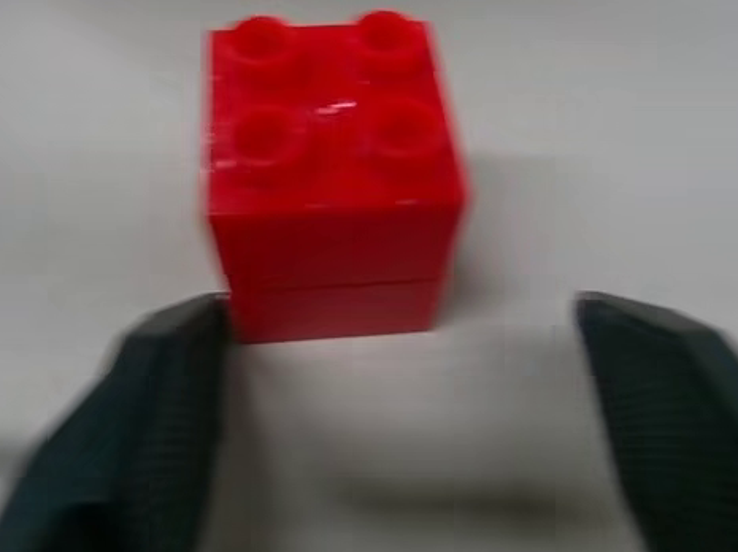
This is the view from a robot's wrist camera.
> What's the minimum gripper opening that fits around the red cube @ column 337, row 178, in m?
about 0.032 meters
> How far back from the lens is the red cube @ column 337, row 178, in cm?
about 7.8 centimeters
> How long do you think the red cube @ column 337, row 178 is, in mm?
about 46 millimeters
